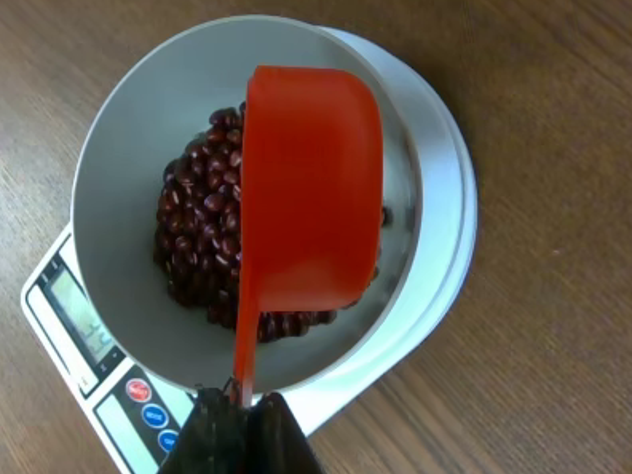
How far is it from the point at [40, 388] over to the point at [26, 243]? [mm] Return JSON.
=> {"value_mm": 85}
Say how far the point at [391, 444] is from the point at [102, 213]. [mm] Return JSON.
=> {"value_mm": 152}
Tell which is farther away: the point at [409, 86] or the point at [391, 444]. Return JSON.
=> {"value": "point at [391, 444]"}
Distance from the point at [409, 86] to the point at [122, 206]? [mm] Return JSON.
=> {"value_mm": 116}
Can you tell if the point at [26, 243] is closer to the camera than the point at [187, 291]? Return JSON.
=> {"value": false}
